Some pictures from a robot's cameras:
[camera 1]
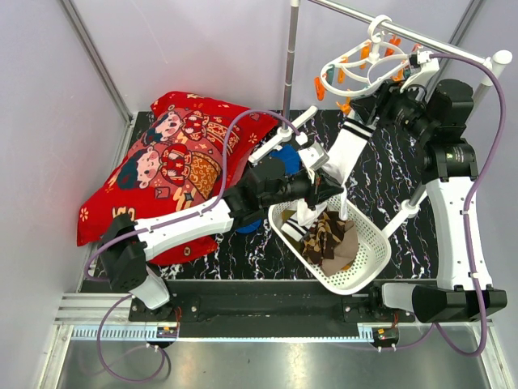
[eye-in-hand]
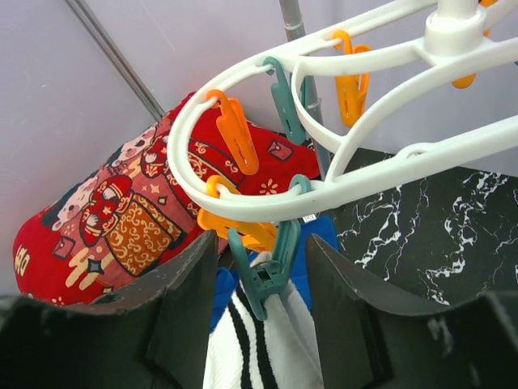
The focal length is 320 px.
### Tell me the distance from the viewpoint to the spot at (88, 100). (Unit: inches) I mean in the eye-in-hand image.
33 inches

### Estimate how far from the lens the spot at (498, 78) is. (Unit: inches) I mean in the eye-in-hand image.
18 inches

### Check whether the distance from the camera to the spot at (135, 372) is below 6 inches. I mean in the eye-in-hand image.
Yes

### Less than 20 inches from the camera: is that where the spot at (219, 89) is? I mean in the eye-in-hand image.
Yes

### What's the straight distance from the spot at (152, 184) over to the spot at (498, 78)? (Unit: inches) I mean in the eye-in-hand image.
23 inches

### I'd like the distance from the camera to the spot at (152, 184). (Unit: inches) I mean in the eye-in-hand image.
24 inches

